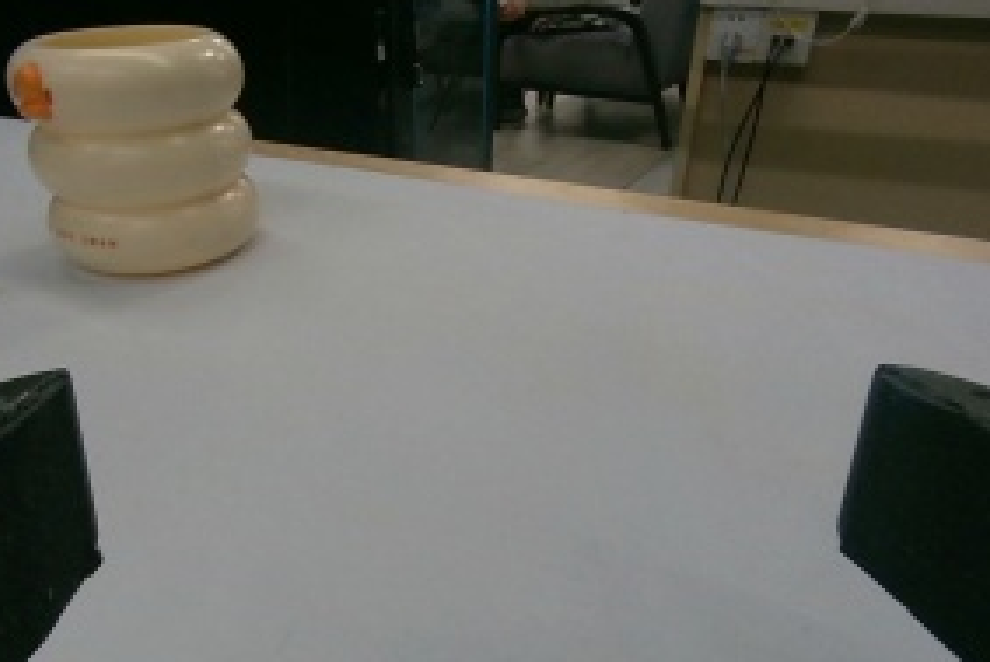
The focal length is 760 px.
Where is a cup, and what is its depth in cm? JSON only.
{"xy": [127, 89], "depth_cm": 31.3}
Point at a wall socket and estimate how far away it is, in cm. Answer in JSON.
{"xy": [743, 29], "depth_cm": 133.8}
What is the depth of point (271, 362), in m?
0.289
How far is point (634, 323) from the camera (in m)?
0.306
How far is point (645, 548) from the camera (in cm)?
19.8
